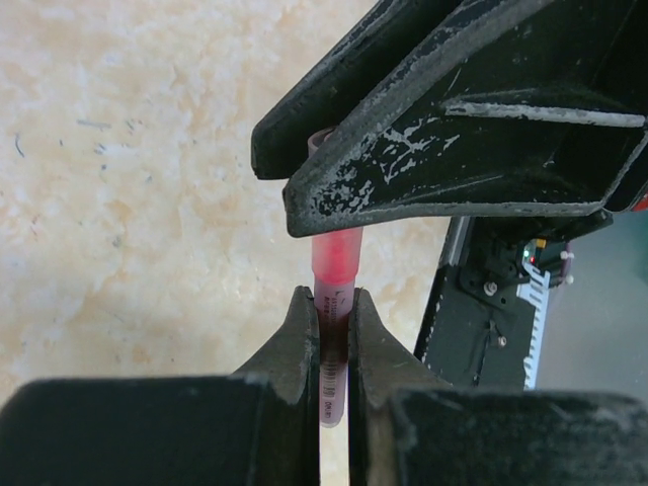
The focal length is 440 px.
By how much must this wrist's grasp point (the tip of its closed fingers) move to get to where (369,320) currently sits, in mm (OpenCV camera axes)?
(7, 0, -38)

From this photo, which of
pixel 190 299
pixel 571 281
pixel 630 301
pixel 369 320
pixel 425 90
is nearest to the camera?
pixel 425 90

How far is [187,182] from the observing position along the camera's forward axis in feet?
1.22

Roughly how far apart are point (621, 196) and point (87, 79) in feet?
1.30

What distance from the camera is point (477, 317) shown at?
430 millimetres

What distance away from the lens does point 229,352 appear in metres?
0.34

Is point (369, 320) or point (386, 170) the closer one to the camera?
point (386, 170)

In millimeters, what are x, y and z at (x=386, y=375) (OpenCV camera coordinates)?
(11, 24, 79)

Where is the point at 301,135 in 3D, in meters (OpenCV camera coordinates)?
(-0.005, -0.022, 0.089)

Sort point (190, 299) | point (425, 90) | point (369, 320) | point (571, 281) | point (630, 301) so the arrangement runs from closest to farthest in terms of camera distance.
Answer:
point (425, 90) < point (369, 320) < point (190, 299) < point (571, 281) < point (630, 301)

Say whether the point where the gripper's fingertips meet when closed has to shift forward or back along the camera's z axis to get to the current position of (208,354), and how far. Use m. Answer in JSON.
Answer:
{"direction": "forward", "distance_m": 0.183}

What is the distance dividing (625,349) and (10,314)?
59.6 cm

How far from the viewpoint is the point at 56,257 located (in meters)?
0.32

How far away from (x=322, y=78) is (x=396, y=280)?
34.4 cm

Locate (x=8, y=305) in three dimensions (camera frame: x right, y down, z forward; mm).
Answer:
(-211, 42, 297)

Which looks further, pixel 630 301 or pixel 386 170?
pixel 630 301

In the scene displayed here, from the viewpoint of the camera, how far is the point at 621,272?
533mm

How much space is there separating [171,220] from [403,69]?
0.31m

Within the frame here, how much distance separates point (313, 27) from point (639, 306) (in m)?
0.51

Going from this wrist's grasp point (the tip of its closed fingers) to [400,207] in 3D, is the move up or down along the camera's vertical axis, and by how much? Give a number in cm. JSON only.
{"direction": "up", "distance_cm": 2.7}

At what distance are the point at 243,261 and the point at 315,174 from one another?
29.8 centimetres

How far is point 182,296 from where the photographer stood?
13.38 inches

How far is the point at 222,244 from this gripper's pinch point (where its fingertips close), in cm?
23.4

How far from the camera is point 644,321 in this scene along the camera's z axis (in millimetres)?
520

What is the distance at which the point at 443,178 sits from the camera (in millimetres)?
93

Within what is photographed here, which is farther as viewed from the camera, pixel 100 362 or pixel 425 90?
pixel 100 362

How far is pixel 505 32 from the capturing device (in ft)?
0.24
